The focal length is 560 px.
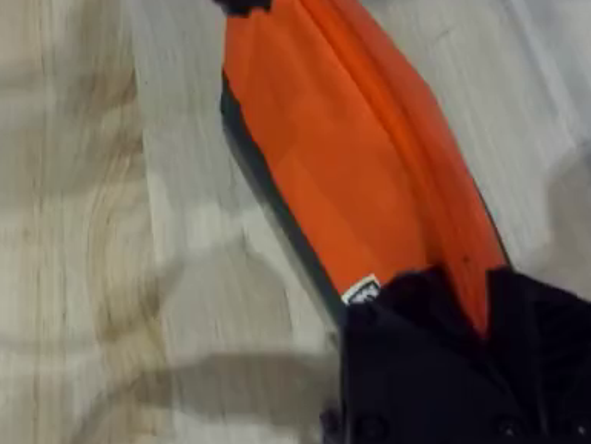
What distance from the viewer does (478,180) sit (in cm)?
29.0

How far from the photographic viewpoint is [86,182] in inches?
12.18

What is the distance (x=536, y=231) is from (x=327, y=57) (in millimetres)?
146

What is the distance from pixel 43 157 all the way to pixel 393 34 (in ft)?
0.686

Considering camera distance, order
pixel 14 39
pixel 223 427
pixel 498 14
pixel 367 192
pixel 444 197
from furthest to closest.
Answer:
pixel 14 39 > pixel 498 14 > pixel 223 427 > pixel 367 192 > pixel 444 197

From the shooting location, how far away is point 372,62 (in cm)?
20.1

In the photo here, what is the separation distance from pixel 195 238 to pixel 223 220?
0.055 ft

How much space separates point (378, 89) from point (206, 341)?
0.146 m

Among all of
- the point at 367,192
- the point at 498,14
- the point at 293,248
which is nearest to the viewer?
the point at 367,192

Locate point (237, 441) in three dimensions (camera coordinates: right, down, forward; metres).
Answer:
(-0.026, 0.100, 0.253)

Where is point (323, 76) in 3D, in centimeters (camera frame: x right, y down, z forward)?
(1.1, -5.4, 21.0)

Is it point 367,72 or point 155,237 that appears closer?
point 367,72

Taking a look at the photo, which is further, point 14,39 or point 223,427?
point 14,39

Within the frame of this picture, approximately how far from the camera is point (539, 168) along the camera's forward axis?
0.949 feet

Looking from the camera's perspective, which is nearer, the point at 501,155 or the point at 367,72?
the point at 367,72

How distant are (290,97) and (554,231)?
0.504ft

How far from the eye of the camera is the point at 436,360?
0.439 feet

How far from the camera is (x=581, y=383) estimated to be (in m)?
0.123

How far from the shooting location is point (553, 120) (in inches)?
11.77

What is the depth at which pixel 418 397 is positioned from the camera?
0.399ft

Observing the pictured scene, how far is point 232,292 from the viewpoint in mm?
279

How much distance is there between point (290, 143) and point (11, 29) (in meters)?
0.225

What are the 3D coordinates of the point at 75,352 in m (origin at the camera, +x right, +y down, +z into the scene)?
(-0.105, 0.063, 0.275)
